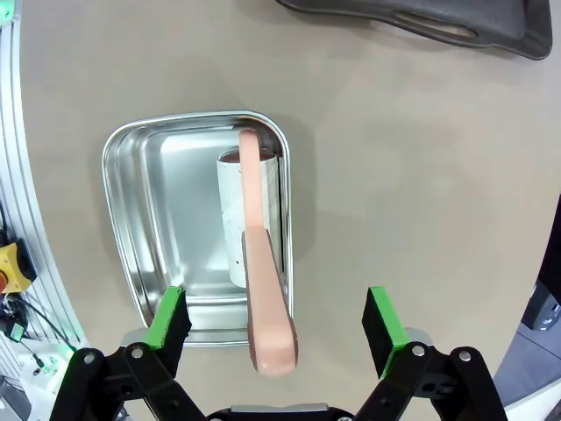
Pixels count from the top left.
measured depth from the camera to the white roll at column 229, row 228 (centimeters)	23
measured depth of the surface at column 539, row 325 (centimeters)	104
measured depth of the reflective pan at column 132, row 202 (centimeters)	24
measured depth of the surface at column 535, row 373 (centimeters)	133
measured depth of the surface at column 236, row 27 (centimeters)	22
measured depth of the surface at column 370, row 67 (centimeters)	23
